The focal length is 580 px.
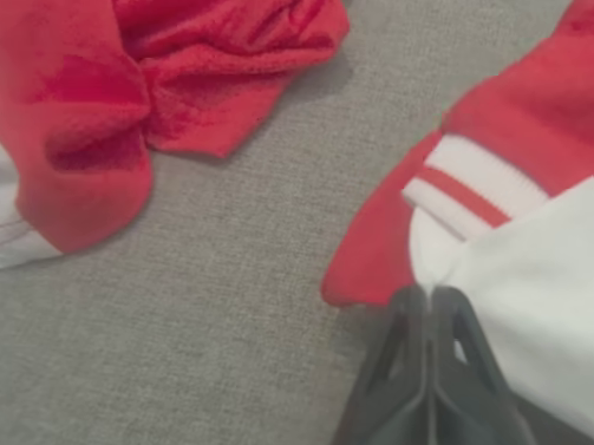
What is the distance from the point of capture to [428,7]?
234 millimetres

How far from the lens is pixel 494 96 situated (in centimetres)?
11.0

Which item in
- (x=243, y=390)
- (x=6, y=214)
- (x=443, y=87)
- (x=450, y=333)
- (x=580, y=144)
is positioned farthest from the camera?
(x=443, y=87)

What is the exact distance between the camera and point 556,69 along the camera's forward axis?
111 millimetres

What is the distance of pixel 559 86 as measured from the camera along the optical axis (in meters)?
0.106

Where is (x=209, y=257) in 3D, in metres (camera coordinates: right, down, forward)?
(-0.023, 0.010, 0.172)

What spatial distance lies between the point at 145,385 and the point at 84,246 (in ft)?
0.151

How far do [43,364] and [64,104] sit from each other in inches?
2.79

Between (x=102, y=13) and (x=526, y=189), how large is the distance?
132 millimetres

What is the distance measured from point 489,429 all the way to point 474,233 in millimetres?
45

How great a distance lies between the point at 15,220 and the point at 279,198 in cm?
6.7

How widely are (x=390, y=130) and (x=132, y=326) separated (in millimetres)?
96

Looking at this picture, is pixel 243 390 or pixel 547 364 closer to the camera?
pixel 547 364

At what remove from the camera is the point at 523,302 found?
0.332 ft

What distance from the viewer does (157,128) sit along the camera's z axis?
19.5 centimetres

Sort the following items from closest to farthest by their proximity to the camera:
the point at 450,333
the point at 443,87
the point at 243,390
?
the point at 450,333 → the point at 243,390 → the point at 443,87

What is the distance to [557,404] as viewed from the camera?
0.100 meters

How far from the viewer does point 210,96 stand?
195 mm

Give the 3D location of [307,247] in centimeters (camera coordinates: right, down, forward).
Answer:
(0.3, 0.7, 16.8)

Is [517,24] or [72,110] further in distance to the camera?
[517,24]

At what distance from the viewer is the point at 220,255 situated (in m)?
0.171

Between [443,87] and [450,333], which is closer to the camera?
[450,333]

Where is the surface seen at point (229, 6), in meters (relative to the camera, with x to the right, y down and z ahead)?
(-0.019, -0.064, 0.187)
